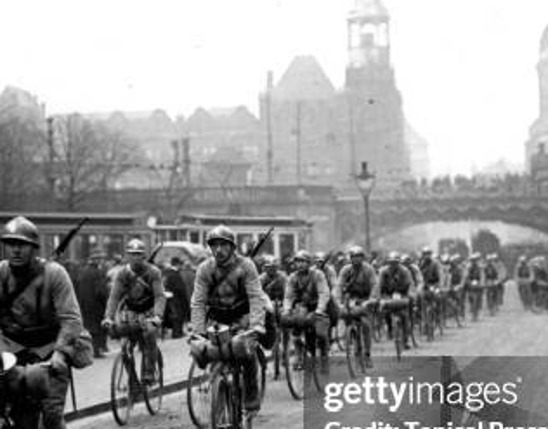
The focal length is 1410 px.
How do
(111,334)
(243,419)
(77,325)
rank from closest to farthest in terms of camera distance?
(77,325), (243,419), (111,334)

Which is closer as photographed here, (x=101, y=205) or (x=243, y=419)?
(x=243, y=419)

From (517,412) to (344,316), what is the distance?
14.8ft

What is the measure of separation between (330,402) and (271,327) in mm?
1716

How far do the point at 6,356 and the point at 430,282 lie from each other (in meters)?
22.2

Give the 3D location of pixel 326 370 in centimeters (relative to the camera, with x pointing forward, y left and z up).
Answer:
(1679, -63, -185)

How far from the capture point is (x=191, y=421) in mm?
13676

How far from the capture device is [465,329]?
33.9 meters

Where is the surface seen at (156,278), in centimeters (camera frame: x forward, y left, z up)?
(1380, 115, -63)

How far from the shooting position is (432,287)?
29.2m

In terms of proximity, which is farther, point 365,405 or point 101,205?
point 101,205

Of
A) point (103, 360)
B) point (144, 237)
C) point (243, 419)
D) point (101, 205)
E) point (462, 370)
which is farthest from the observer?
point (101, 205)

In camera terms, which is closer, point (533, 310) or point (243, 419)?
point (243, 419)

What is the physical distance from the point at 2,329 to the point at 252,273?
3165mm

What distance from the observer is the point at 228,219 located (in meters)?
48.4

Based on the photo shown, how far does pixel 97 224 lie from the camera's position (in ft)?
139

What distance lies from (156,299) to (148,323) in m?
0.26

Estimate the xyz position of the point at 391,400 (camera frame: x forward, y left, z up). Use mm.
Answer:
(14626, -1209, -1918)

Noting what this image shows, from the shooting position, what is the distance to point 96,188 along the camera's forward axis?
7525 cm

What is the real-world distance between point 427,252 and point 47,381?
74.4 ft

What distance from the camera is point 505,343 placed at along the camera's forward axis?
2732 cm

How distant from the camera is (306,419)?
45.3ft

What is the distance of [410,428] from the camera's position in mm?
12600
